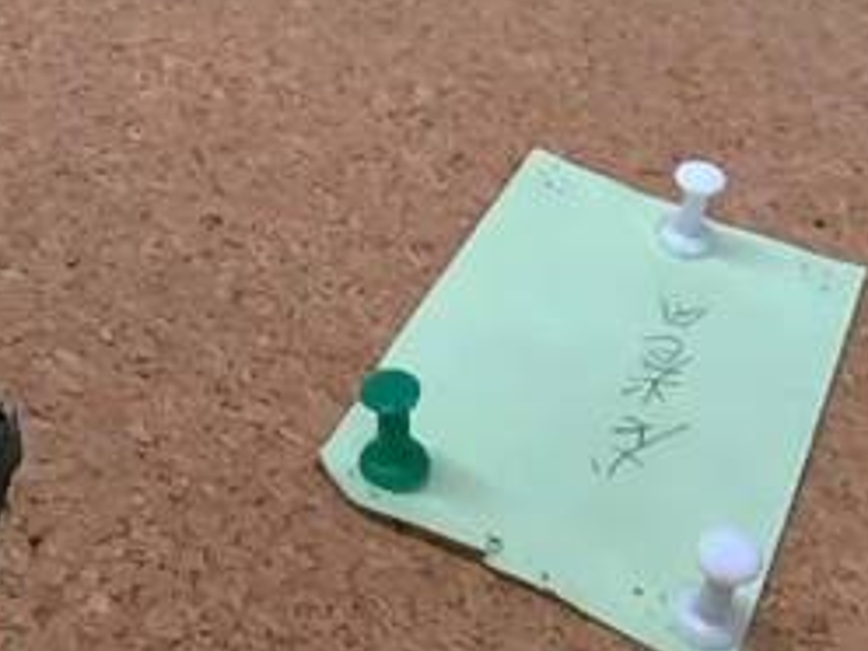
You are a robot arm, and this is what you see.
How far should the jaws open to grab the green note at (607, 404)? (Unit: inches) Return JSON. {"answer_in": 2.0}
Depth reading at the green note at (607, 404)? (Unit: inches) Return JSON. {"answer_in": 6.6}
